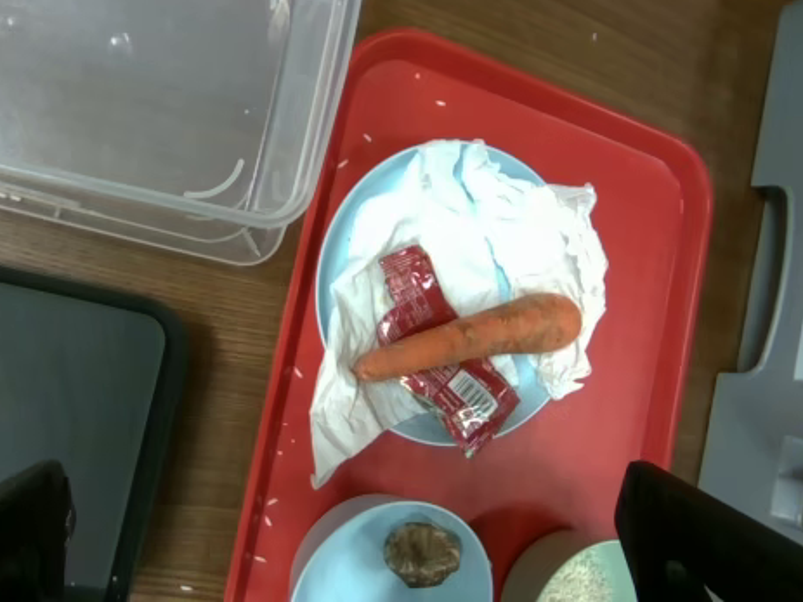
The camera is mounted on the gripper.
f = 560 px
### Gripper's leading side when heading for the white tissue, camera view: left or right?
right

### Which half of the photo could you skip when looking for the orange carrot, left or right?
left

